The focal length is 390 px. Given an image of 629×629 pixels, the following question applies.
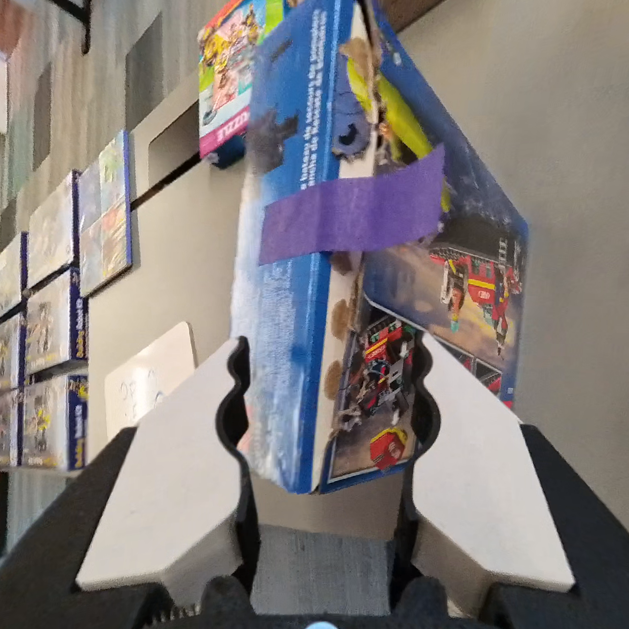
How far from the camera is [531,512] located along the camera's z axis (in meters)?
0.064

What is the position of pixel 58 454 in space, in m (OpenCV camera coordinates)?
(-0.599, 0.343, 0.922)

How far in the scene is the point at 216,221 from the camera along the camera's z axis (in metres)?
0.668

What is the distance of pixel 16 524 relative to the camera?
331.6 centimetres

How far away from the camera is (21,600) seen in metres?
0.055

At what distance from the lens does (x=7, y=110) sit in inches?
196.63

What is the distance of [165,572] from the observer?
5.8 cm

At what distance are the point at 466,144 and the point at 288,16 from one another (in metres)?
0.119

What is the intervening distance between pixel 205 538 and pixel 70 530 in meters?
0.024

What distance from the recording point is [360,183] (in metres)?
0.144

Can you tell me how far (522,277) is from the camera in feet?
1.100

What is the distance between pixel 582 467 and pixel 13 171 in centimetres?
565.3

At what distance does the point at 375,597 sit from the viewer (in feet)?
3.681

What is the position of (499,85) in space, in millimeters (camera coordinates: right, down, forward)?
(176, -207, 400)

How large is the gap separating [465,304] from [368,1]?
148 millimetres

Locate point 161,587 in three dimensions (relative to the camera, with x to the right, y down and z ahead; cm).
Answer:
(-2.4, 4.4, 5.7)
